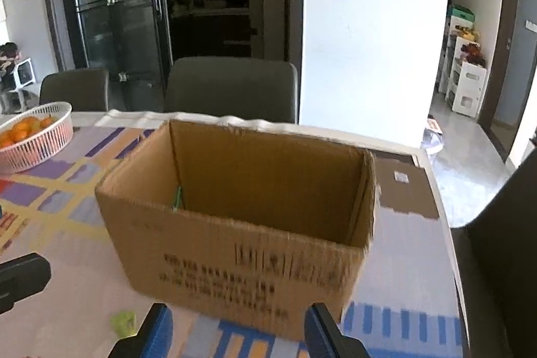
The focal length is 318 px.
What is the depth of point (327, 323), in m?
0.10
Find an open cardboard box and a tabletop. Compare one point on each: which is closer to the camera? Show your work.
Open cardboard box: at (250, 267), depth ≈ 23.8 cm
Tabletop: at (404, 323), depth ≈ 30.5 cm
Compare the depths: 23.8 < 30.5
Answer: open cardboard box
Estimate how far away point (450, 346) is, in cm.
27.4
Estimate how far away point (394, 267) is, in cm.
36.4
